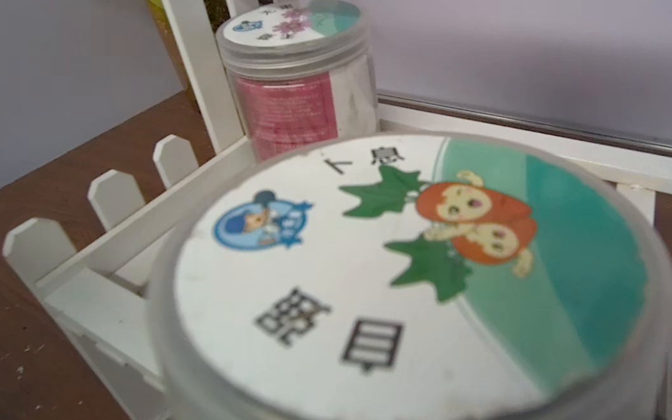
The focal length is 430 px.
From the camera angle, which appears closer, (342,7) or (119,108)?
(342,7)

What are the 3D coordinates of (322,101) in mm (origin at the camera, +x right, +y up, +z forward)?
(-5, 56, 233)

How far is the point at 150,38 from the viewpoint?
730 millimetres

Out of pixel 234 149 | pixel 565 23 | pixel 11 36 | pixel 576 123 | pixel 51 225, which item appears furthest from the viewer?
pixel 11 36

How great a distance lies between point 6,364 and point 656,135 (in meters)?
0.69

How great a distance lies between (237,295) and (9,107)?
71.1 centimetres

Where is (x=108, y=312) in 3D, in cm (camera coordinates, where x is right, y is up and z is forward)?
(-10.1, -4.2, 22.2)

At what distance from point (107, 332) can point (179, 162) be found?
3.74 inches

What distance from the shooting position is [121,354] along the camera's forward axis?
208 millimetres

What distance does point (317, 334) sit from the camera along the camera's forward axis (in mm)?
63

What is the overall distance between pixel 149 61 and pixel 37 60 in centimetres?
15.1

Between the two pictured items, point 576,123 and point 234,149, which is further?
point 576,123

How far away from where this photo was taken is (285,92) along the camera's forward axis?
0.23m

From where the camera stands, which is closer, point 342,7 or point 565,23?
point 342,7

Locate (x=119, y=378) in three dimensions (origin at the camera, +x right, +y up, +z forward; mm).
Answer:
(-116, -85, 271)

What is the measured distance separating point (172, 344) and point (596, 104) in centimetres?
57.2

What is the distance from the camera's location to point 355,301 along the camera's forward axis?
0.220ft

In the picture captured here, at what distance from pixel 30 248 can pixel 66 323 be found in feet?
0.12

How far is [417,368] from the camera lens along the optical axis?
5.8 cm

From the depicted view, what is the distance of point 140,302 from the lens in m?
0.22

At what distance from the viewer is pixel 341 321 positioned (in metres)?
0.07

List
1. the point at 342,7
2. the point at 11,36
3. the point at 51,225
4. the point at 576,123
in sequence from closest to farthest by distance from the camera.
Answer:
the point at 51,225 < the point at 342,7 < the point at 576,123 < the point at 11,36

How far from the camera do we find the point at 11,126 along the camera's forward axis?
0.64m
